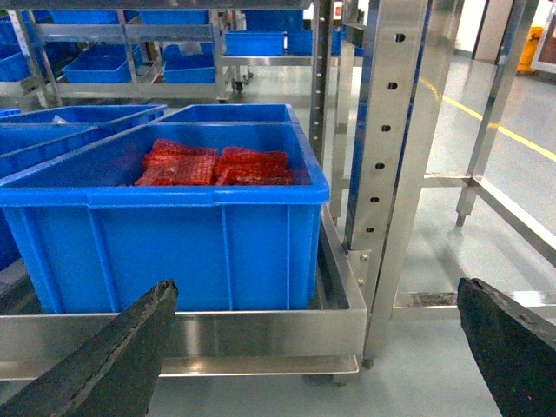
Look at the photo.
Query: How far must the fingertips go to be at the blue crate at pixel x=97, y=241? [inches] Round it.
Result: roughly 13 inches
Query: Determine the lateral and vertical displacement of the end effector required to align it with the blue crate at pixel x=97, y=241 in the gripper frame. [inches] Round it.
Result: left by 8 inches, then down by 5 inches
